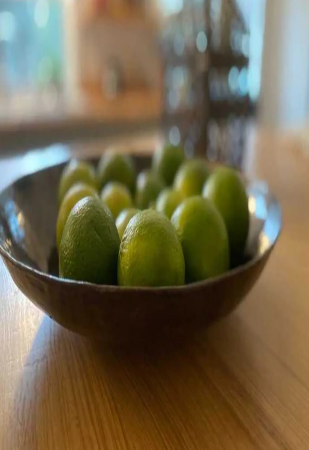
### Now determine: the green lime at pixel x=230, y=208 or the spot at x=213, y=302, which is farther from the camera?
green lime at pixel x=230, y=208

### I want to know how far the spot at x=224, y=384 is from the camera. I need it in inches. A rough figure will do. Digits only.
18

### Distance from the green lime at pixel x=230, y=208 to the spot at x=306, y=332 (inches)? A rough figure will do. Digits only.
4

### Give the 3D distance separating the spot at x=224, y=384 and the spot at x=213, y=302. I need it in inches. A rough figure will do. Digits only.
2

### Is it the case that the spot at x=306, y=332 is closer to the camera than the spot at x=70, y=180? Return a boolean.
true

